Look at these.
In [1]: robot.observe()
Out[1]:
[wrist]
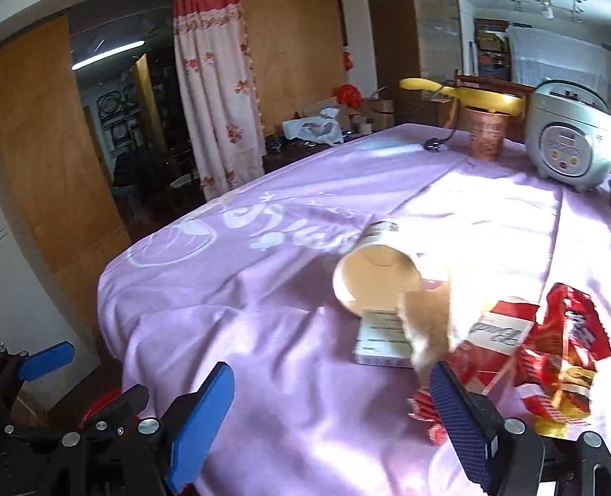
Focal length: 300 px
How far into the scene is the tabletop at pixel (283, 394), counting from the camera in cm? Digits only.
19.7
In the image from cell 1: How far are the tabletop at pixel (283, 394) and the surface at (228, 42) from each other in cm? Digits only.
205.1
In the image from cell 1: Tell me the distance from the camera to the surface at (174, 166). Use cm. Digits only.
322.4
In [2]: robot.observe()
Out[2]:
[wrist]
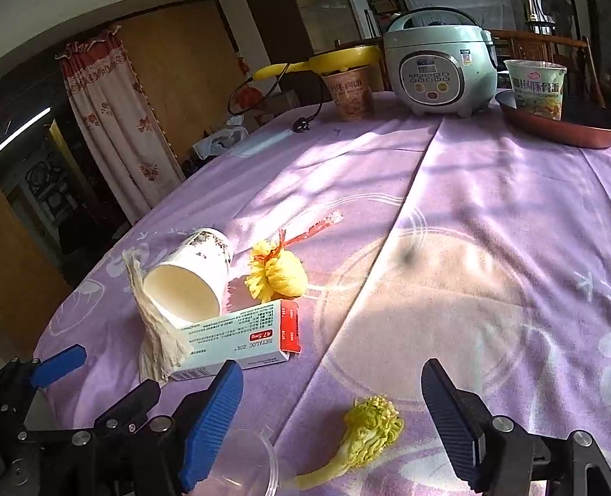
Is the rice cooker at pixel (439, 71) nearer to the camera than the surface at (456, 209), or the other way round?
surface at (456, 209)
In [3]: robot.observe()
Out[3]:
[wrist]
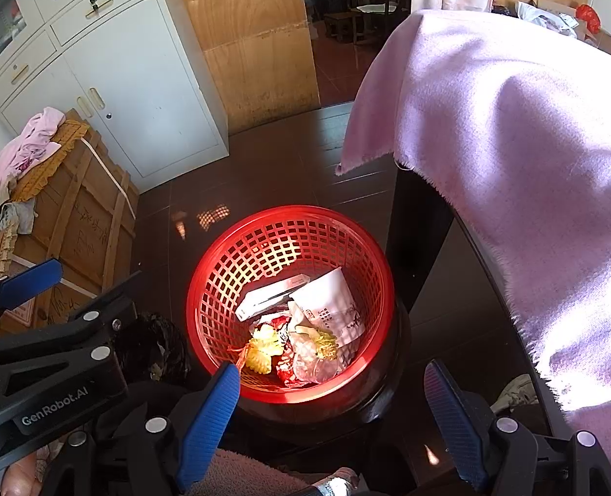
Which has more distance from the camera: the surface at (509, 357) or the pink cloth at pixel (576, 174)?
surface at (509, 357)
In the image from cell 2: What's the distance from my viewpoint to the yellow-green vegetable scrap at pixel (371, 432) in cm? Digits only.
12.7
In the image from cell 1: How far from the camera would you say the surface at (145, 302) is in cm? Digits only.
30.2
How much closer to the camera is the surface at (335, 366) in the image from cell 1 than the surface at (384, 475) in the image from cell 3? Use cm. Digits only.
7.9
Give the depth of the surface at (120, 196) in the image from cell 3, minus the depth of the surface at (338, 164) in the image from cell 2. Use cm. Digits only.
67.1
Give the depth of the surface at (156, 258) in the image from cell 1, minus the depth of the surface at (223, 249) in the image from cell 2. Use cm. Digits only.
13.1
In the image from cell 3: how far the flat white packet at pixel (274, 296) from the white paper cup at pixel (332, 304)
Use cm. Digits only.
8.0
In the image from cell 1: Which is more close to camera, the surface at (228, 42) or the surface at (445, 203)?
surface at (445, 203)
